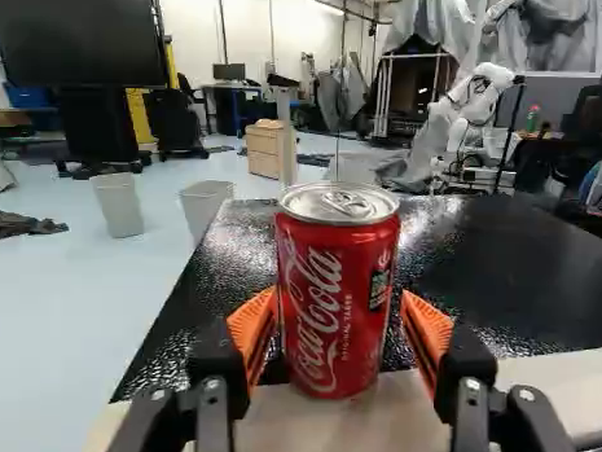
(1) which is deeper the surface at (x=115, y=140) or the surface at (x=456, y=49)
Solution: The surface at (x=456, y=49)
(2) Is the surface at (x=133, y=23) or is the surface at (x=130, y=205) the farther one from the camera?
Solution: The surface at (x=133, y=23)
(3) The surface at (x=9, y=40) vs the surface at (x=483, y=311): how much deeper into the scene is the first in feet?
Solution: Around 10.1 ft
